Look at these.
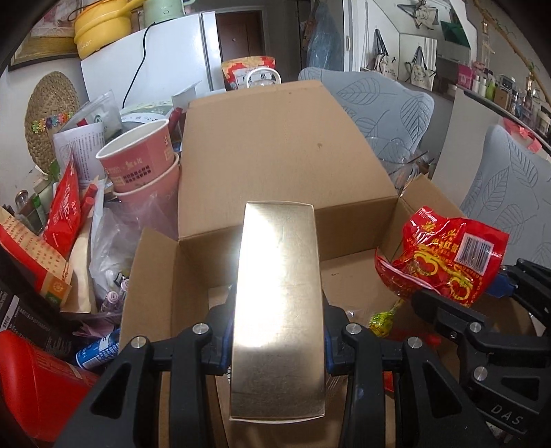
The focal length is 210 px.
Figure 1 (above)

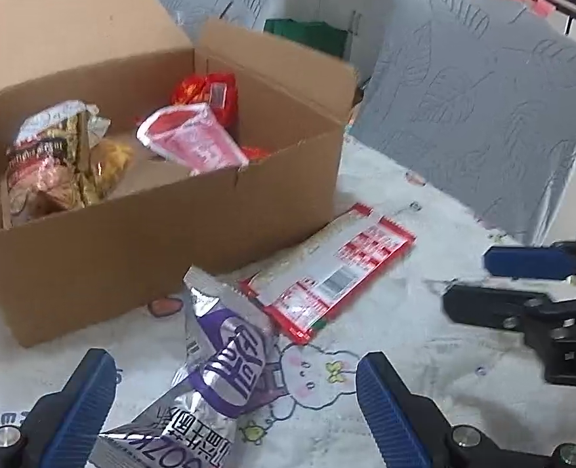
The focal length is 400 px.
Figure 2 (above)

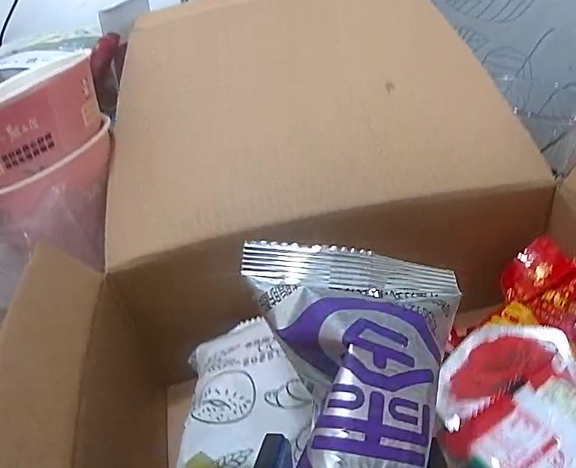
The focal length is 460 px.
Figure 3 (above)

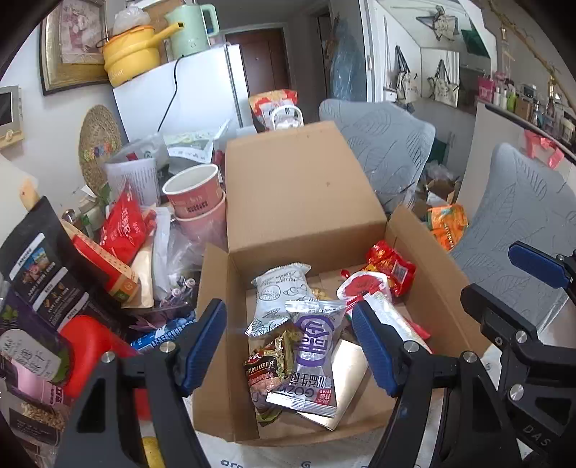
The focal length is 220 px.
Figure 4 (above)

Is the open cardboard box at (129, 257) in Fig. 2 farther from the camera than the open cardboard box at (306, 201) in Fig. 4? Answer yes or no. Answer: No
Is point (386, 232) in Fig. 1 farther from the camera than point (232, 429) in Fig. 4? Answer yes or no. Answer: Yes
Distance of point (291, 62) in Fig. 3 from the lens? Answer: 27.2 centimeters
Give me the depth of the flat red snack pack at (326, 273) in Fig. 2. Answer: 26.0 centimeters
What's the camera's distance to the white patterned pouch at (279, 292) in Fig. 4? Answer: 24.9 centimeters
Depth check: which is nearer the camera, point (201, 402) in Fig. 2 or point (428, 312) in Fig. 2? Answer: Point (201, 402) in Fig. 2
